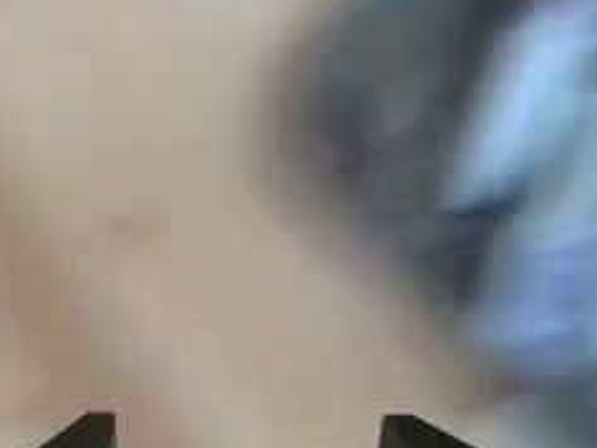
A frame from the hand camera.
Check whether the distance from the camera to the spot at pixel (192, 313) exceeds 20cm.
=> Yes.
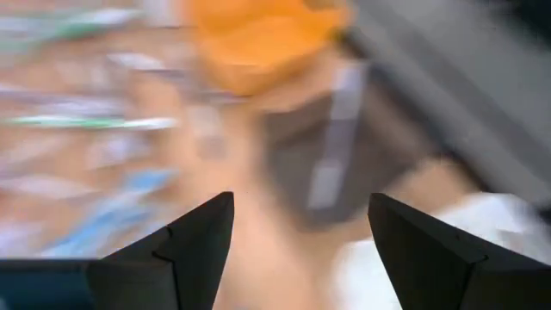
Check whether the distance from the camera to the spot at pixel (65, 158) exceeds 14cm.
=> Yes.
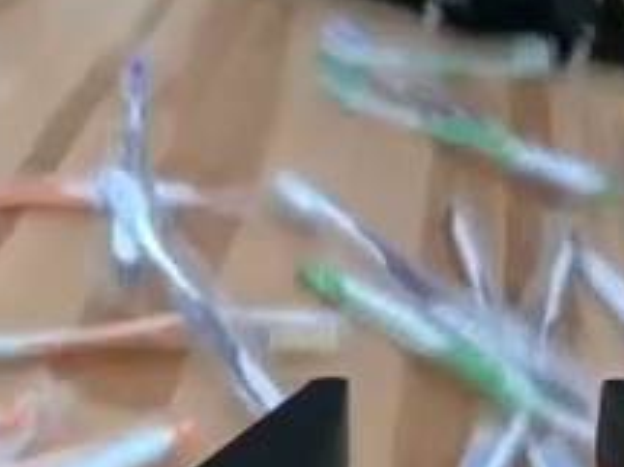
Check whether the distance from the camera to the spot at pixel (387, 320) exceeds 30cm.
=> Yes.
